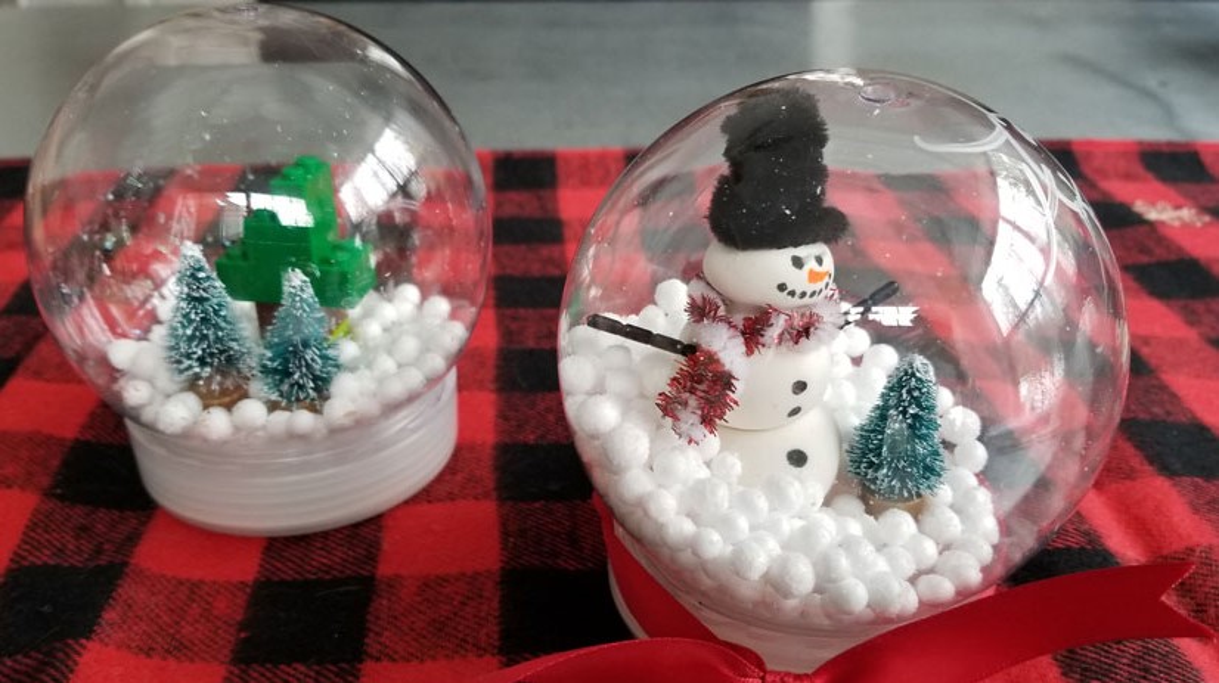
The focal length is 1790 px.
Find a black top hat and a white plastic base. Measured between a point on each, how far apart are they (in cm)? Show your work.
Black top hat: at (774, 176), depth ≈ 31.3 cm
White plastic base: at (301, 471), depth ≈ 36.4 cm
Gap across the image ≈ 10.7 cm
Depth gap = 36.4 - 31.3 = 5.1 cm
Straight-line distance = √(gap across the image² + depth gap²) = √(10.7² + 5.1²) = 11.9 cm
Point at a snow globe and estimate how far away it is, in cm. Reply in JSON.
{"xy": [837, 359], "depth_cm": 35.2}
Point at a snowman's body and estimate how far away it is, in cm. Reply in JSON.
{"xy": [779, 369], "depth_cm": 31.7}
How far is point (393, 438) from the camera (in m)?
0.372
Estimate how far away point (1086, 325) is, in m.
0.330
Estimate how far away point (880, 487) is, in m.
0.325
